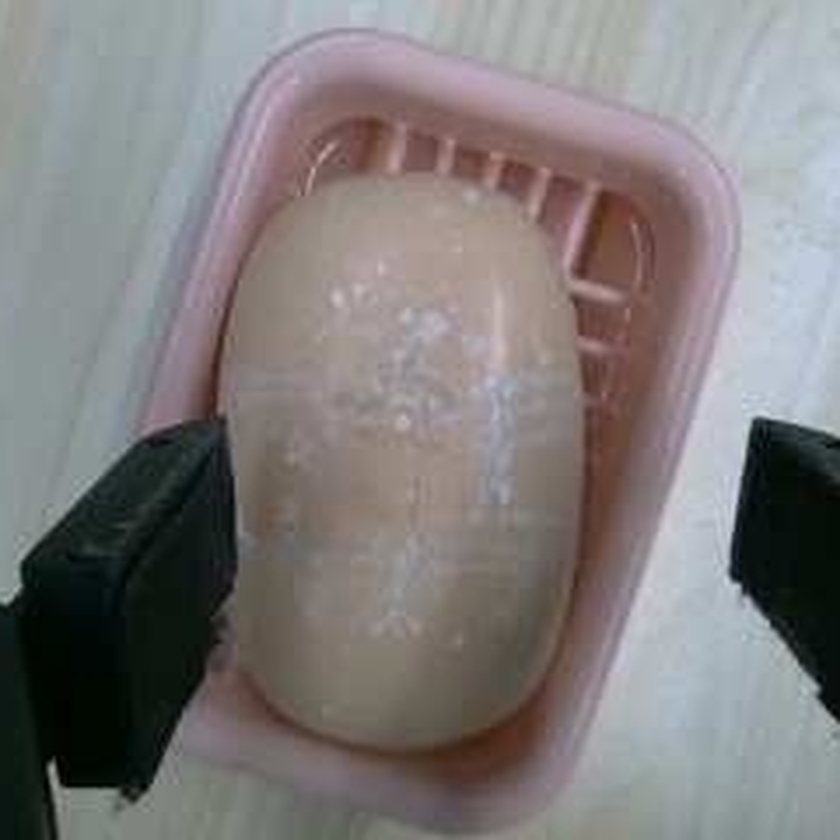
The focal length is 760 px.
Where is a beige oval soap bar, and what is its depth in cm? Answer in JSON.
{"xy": [400, 372], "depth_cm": 11.1}
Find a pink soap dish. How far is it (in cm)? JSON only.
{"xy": [365, 103], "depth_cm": 13.1}
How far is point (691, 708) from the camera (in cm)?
15.5
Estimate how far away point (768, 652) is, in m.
0.15
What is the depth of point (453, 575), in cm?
11.1
